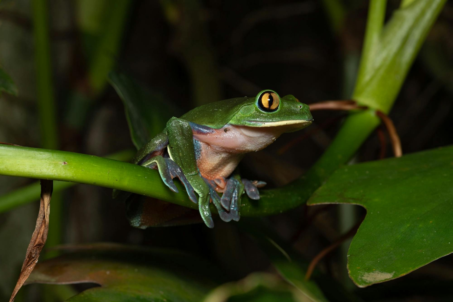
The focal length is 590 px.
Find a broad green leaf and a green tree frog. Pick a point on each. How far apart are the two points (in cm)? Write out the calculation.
Broad green leaf: at (127, 273), depth ≈ 22.9 cm
Green tree frog: at (220, 148), depth ≈ 22.5 cm
Offset in the image plane ≈ 6.1 cm
Depth offset = 22.9 - 22.5 = 0.4 cm
Total distance = sqrt(offset in the image plane^2 + depth offset^2) = sqrt(6.1^2 + 0.4^2) = 6.1 cm
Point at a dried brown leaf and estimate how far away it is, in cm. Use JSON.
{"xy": [36, 235], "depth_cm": 18.5}
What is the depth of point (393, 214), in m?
0.20
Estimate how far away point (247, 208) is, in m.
0.21
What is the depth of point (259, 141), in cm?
22.2
